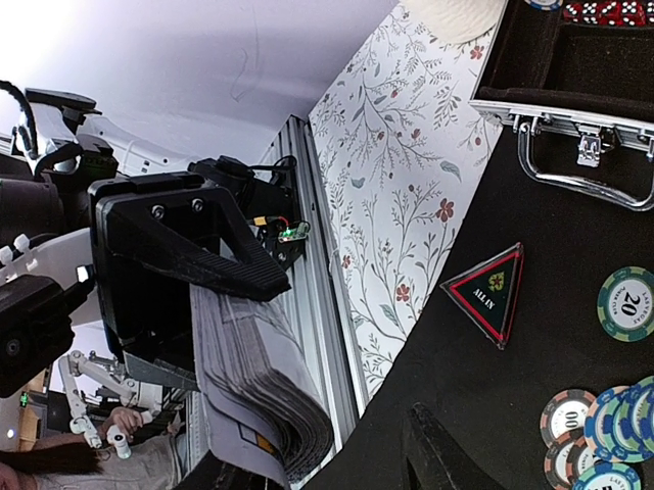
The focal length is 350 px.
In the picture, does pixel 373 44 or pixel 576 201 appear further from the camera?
pixel 373 44

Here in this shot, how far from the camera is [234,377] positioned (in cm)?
7.9

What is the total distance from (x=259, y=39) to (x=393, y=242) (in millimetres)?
430

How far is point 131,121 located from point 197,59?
19.6 cm

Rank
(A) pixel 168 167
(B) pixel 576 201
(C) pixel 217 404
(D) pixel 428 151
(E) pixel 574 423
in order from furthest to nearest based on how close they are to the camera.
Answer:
(A) pixel 168 167, (D) pixel 428 151, (B) pixel 576 201, (E) pixel 574 423, (C) pixel 217 404

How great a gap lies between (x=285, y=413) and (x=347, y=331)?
25.5 centimetres

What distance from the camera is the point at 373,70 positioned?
42.8 cm

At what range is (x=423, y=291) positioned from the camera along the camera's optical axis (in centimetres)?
26.9

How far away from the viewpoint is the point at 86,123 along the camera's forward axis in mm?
373

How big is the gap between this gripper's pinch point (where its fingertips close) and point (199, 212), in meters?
0.108

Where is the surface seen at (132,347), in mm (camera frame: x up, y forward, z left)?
(-51, 146, 96)

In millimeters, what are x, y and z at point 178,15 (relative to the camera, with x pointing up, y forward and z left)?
(372, 448, 246)

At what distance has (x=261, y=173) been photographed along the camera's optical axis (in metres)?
0.605

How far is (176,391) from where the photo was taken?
741 millimetres

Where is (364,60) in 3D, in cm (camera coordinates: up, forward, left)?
(26.7, 46.0, -5.2)

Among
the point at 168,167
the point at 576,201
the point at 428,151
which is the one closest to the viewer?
the point at 576,201

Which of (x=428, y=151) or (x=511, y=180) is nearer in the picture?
(x=511, y=180)

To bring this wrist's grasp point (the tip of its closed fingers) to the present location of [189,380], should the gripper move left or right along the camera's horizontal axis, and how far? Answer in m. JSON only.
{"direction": "left", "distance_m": 0.062}

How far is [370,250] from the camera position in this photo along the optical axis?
1.104 feet

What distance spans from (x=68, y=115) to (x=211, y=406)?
48.1 centimetres

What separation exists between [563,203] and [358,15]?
0.476m

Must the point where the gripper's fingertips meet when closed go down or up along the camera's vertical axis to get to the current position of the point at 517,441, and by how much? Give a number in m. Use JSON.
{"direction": "down", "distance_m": 0.067}

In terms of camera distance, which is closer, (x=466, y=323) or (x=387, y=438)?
(x=466, y=323)

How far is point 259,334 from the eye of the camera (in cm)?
9.5

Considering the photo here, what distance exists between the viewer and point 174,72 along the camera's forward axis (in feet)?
1.731

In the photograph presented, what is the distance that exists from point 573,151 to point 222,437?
23.9 centimetres

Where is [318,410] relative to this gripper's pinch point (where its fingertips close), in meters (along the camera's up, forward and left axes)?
(0.008, -0.009, 0.004)
